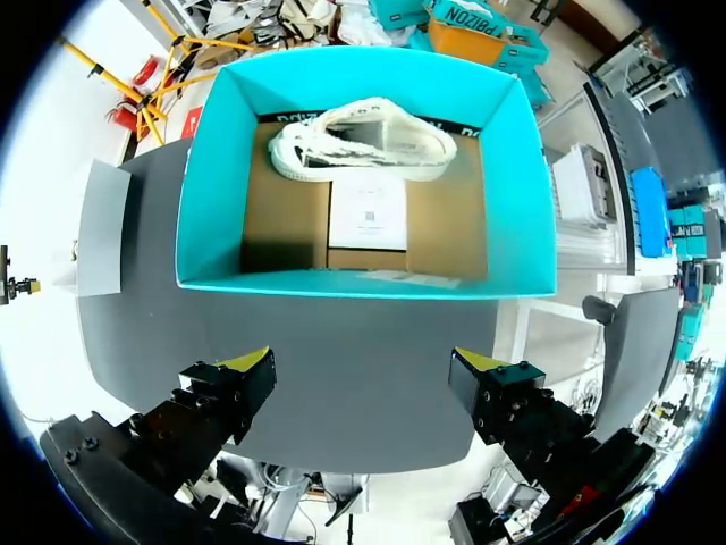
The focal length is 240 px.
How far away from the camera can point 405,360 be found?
35.4 cm

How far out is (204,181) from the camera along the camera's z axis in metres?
0.224

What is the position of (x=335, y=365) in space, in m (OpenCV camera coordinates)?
(-0.043, 0.150, 0.353)

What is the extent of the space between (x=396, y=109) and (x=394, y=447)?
54.7 cm

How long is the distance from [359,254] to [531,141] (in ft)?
0.946

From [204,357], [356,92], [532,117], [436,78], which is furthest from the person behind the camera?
[204,357]

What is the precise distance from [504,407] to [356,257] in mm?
300

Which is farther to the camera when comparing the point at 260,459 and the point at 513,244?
the point at 260,459

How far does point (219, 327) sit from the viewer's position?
0.351 meters

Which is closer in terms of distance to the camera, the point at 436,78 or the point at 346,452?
the point at 436,78

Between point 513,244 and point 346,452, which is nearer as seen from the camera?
point 513,244

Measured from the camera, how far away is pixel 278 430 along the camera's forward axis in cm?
35.3

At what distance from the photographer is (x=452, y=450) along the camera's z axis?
357 mm

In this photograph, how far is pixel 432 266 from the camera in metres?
0.348

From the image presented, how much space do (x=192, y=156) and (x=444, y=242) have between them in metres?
0.356

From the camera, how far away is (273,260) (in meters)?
0.346

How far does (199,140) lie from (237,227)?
0.494 ft

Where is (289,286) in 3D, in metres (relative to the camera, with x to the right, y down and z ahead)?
(-0.066, 0.016, 0.210)

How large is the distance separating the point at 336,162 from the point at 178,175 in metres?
0.342

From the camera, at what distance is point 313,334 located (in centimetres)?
35.2

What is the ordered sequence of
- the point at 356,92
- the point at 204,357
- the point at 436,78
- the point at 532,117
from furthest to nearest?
the point at 204,357 > the point at 356,92 > the point at 436,78 > the point at 532,117

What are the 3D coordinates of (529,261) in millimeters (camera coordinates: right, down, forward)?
(205, -9, 244)

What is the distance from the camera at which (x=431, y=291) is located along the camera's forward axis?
0.211 metres
